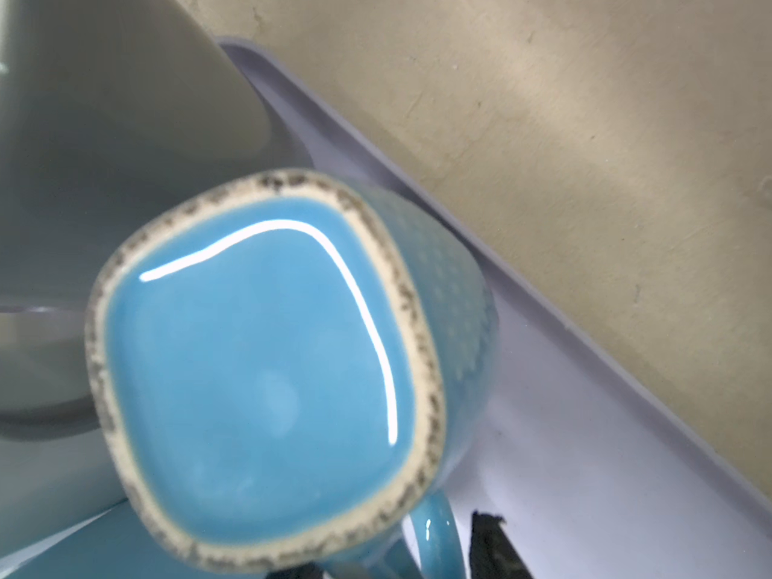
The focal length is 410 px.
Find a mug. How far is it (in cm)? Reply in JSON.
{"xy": [291, 321], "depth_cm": 6.1}
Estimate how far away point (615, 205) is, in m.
0.152
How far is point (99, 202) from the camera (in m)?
0.070
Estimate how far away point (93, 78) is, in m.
0.061
